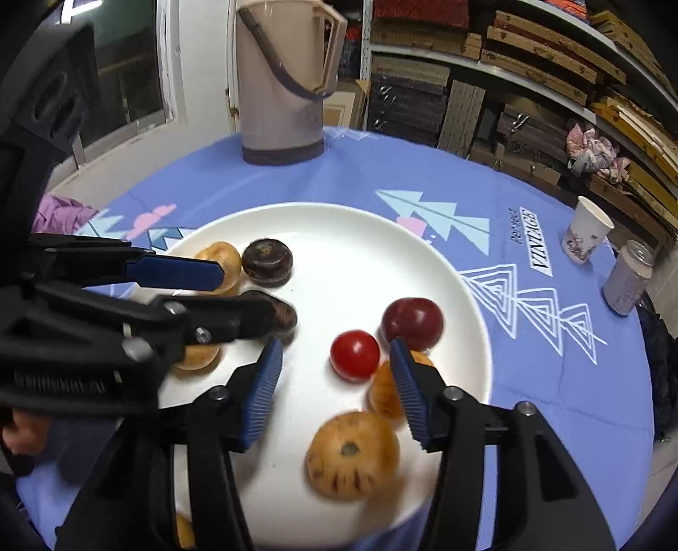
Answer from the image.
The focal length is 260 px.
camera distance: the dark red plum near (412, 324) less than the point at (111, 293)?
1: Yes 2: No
1
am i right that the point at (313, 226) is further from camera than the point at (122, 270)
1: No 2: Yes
2
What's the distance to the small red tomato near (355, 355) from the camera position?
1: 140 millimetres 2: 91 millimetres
1
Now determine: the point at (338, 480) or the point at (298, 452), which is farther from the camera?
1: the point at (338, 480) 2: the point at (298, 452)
2
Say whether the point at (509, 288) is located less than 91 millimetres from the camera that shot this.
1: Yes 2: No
2
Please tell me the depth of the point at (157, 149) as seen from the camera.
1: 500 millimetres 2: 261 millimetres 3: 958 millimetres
3
